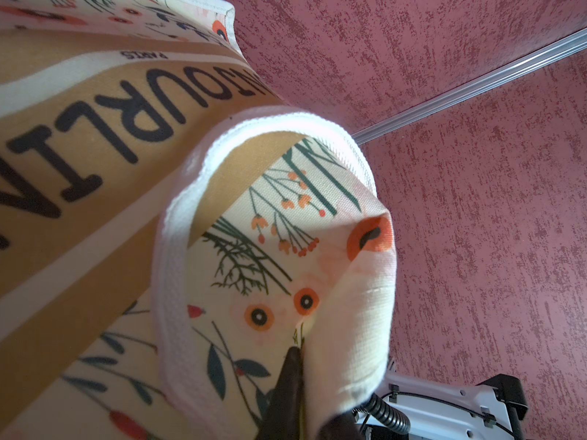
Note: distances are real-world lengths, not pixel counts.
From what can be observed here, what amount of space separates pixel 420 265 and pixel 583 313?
389 mm

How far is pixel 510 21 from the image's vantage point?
49.3 centimetres

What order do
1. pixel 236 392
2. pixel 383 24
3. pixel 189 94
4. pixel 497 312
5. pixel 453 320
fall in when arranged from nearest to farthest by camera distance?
pixel 236 392 → pixel 189 94 → pixel 383 24 → pixel 497 312 → pixel 453 320

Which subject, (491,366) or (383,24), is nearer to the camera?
(383,24)

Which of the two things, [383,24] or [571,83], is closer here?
[383,24]

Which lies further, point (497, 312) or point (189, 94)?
point (497, 312)

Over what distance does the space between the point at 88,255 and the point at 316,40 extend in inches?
19.96

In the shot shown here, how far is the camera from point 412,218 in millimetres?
810

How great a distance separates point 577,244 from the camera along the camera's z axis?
593mm

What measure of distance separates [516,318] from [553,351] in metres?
0.104

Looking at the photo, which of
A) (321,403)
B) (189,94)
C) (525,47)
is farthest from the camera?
(525,47)

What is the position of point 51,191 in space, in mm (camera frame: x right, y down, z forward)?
(-81, -9, 88)

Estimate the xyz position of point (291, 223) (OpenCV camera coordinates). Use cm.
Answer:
(-0.1, 0.2, 12.2)

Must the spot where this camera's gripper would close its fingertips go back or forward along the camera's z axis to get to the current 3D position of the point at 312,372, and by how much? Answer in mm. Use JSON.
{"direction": "back", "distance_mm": 19}

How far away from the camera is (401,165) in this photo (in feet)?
2.722

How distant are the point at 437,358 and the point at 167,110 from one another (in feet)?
3.124

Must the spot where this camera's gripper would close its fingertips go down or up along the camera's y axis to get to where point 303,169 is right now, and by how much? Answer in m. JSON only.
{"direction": "up", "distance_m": 0.074}

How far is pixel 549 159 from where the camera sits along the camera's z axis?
62.4cm

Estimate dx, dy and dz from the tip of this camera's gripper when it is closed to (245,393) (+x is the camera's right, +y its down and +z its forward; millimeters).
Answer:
(-24, 12, 2)

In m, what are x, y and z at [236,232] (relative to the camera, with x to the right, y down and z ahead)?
(-0.026, 0.005, 0.118)

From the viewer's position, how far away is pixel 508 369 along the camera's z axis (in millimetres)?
670

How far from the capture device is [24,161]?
0.087 metres

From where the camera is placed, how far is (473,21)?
47.6cm

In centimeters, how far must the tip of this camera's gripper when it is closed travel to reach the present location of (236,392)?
3.0

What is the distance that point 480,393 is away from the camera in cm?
25.7

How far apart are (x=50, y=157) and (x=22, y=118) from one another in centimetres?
1.5
